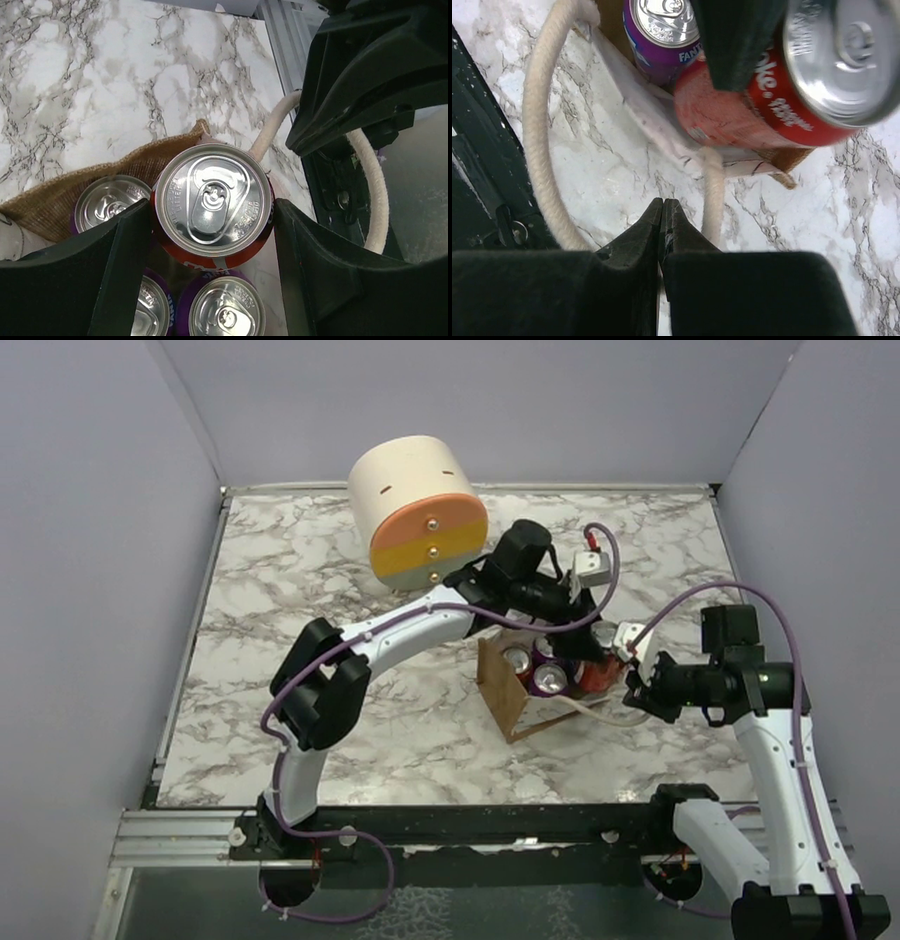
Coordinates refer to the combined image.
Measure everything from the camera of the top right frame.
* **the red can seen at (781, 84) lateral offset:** 4.0 cm to the right
